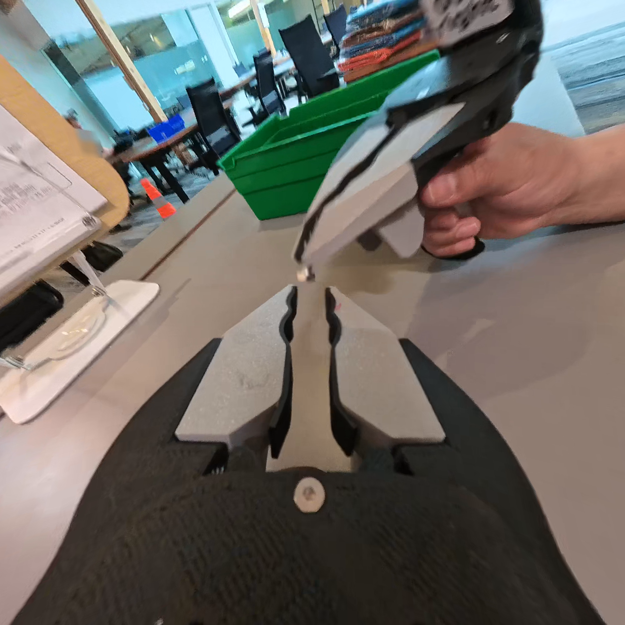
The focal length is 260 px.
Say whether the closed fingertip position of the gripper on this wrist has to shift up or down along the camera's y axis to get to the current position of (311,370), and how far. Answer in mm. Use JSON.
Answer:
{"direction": "down", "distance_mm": 62}

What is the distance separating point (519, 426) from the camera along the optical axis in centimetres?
14.3

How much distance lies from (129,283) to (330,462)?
46.3 cm

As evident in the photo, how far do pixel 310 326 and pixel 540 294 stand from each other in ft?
0.58

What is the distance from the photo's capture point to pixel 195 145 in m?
2.56

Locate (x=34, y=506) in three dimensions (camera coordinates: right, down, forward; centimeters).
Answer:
(-23.2, 16.2, 21.9)

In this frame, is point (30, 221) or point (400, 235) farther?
point (30, 221)

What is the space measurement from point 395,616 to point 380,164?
0.15m

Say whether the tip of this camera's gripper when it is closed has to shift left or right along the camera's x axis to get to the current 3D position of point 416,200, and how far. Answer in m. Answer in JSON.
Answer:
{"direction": "right", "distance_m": 0.058}

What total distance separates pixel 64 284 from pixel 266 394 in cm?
424.1

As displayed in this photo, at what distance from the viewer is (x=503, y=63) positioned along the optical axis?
120 mm

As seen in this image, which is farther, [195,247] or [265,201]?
[195,247]

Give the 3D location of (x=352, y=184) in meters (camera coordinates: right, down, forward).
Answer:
(0.020, -0.063, 0.130)

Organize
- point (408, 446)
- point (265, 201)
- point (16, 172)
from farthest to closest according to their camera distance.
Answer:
point (265, 201), point (16, 172), point (408, 446)

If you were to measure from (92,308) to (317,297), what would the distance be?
1.315ft

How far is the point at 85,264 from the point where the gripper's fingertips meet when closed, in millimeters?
366

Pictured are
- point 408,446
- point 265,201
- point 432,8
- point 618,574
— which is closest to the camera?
point 408,446

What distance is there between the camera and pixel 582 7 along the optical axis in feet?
10.24

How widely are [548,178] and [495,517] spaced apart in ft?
0.65

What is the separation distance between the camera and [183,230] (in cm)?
55.0

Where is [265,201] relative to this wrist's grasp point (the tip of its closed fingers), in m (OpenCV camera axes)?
(-0.073, -0.157, 0.256)

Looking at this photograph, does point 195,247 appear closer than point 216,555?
No

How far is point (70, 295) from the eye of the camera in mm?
2789

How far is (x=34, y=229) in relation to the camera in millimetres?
271

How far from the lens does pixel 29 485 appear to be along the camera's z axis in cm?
23.5

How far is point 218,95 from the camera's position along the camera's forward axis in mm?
2607

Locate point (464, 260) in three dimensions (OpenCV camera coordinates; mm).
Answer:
(135, -47, 234)
